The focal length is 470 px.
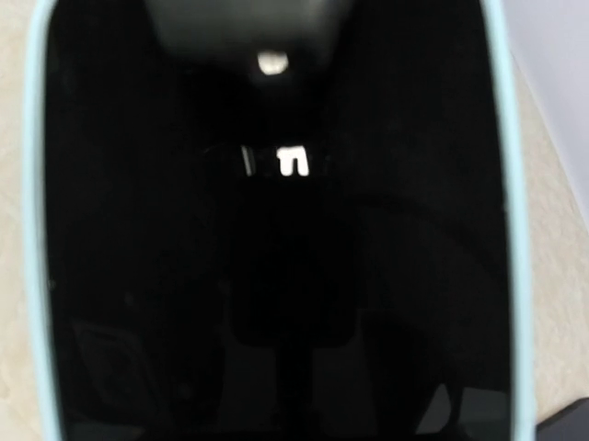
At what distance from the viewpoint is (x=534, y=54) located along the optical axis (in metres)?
0.636

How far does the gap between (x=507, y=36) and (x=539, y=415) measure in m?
0.571

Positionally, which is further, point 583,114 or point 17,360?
point 583,114

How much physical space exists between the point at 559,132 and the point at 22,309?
0.670 m

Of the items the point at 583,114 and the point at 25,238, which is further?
the point at 583,114

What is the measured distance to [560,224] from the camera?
19.97 inches

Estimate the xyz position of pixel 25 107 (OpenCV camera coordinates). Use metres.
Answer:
(-0.163, -0.070, 0.262)

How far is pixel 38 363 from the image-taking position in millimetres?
214

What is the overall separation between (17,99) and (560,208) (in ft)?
1.851

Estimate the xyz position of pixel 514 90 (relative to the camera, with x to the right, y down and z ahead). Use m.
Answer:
(0.305, -0.177, 0.588)

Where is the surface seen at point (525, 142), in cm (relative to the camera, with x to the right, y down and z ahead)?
(29.2, -9.7, 54.0)

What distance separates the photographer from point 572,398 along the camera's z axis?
15.74 inches

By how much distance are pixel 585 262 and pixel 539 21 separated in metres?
0.368

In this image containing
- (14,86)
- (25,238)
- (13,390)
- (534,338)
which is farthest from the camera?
(534,338)

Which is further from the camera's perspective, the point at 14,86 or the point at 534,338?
the point at 534,338

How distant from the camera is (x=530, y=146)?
0.543 metres

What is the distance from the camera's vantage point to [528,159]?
528 millimetres

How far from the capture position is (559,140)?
23.84 inches

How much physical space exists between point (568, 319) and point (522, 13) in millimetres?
477

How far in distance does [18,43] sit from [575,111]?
65.4cm

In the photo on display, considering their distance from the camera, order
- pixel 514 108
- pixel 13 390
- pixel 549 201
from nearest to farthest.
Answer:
pixel 13 390 → pixel 549 201 → pixel 514 108

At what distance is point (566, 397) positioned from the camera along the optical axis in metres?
0.396

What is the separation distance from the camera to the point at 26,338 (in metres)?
0.216
